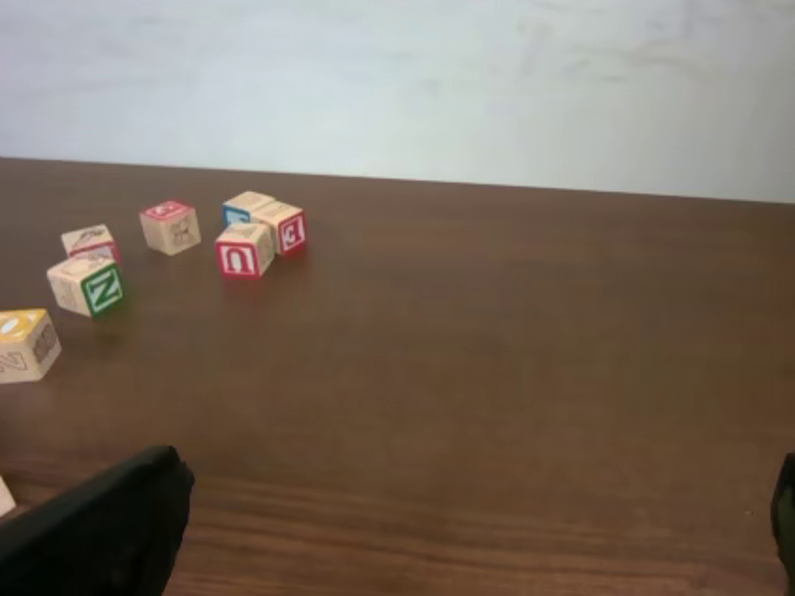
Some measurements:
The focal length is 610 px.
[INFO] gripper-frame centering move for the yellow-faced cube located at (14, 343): Left: 26 centimetres, down: 11 centimetres.
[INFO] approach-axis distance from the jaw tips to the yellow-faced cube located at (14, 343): 21 centimetres.
